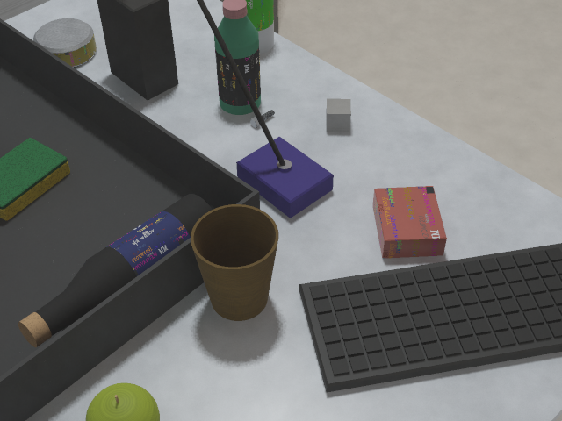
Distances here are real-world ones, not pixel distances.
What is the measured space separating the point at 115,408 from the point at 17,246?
296 millimetres

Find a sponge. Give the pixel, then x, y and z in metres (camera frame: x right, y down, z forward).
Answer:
[28,175], at (-0.301, -0.041, 0.987)

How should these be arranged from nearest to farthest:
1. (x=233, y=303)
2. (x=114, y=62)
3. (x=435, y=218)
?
(x=233, y=303) < (x=435, y=218) < (x=114, y=62)

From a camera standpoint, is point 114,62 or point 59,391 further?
point 114,62

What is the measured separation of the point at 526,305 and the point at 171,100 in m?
0.55

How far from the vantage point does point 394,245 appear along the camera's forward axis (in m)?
0.91

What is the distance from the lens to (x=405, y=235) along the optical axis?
911mm

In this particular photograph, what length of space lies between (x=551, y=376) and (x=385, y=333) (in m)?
0.17

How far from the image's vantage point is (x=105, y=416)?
0.73m

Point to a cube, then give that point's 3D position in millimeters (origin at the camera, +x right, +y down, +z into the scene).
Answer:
(338, 116), at (74, -121, 1060)

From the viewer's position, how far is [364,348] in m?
0.83

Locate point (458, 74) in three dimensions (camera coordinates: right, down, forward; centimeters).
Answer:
(46.8, -35.7, 217.5)

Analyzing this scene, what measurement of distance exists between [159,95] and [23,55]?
0.643ft

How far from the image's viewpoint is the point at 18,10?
4.559 ft

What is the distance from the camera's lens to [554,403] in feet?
2.62

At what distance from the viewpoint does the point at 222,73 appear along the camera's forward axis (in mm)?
1067

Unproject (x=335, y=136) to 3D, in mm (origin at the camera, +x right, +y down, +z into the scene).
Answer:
(71, -96, 1075)

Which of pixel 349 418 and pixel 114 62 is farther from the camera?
pixel 114 62

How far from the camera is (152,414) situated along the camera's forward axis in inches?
29.21
